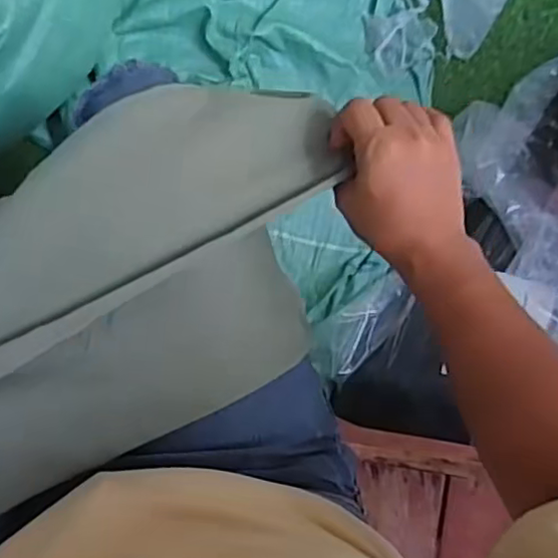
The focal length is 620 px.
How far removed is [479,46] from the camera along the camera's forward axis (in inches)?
38.92

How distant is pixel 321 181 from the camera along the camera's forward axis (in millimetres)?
435

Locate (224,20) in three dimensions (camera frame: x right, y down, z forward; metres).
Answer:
(-0.079, -0.328, 0.829)

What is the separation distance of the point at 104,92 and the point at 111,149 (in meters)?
0.116

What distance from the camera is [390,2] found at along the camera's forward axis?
0.930m

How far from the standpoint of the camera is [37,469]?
1.162ft

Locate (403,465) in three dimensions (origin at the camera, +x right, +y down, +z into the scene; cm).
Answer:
(10.3, 16.4, 55.6)

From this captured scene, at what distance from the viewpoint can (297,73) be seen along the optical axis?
2.913 feet

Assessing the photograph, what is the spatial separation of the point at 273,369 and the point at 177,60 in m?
0.580

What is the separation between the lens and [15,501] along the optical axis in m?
0.344

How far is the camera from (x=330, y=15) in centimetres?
91.1

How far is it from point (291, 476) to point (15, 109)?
1.557ft

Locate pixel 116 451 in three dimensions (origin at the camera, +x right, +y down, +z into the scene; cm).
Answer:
(-10.3, 10.9, 37.2)

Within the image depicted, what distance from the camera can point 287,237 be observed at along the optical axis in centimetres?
90.5

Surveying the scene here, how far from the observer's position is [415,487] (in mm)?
554

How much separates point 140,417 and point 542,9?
911 millimetres
